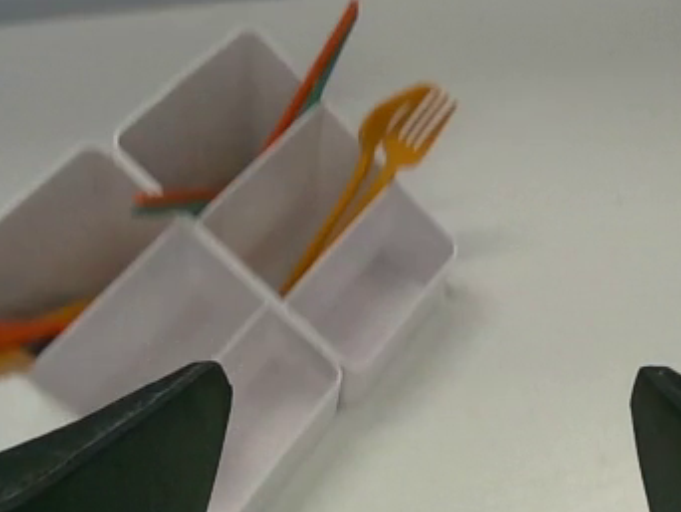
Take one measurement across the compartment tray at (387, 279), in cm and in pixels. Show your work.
True size ≈ 19.0 cm
Opposite edges: (71, 410), (355, 148)
Size in pixels = √((355 - 71)² + (410 - 148)²) = 386 px
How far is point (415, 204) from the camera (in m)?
0.416
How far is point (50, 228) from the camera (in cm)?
34.8
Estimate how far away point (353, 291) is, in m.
0.472
